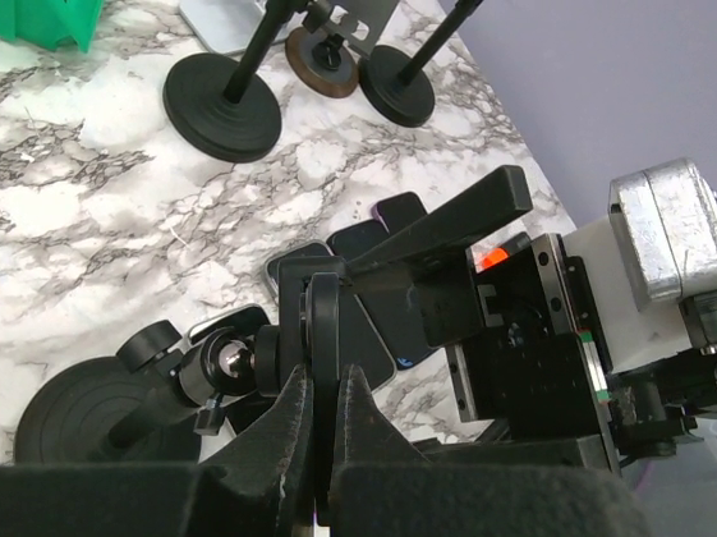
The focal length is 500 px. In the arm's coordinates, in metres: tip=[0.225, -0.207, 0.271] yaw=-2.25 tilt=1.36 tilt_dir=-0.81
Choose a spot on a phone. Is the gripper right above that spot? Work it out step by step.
Phone: at (361, 344)
Spot straight below the gripper: (154, 475)
Gap right in the picture ~ 0.160 m
Gap up in the picture ~ 0.127 m
Picture right, in the arm's axes = (cos(yaw), sin(yaw)) = (cos(-2.25), sin(-2.25)) = (-0.628, -0.778)
Picture up, in the arm's axes = (-sin(yaw), cos(yaw)) = (0.778, -0.628)
Move = gap right * picture right + gap up * picture up = 0.160 * (-0.628, -0.778) + 0.127 * (0.778, -0.628) = (-0.002, -0.204) m
Goal = tip + move = (0.225, -0.207) + (-0.002, -0.204) = (0.223, -0.411) m
Length of the move = sqrt((-0.002)**2 + (-0.204)**2) = 0.204 m
Lined up (within 0.02 m)? 0.204 >= 0.02, so no
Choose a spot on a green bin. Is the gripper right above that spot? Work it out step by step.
Green bin: at (46, 24)
Spot straight below the gripper: (154, 475)
Gap right in the picture ~ -0.141 m
Gap up in the picture ~ 0.314 m
Picture right, in the arm's axes = (cos(yaw), sin(yaw)) = (cos(-2.25), sin(-2.25)) = (-0.628, -0.778)
Picture up, in the arm's axes = (-sin(yaw), cos(yaw)) = (0.778, -0.628)
Move = gap right * picture right + gap up * picture up = -0.141 * (-0.628, -0.778) + 0.314 * (0.778, -0.628) = (0.333, -0.087) m
Goal = tip + move = (0.225, -0.207) + (0.333, -0.087) = (0.558, -0.294) m
Length of the move = sqrt(0.333**2 + (-0.087)**2) = 0.344 m
Lined up (within 0.02 m)? 0.344 >= 0.02, so no
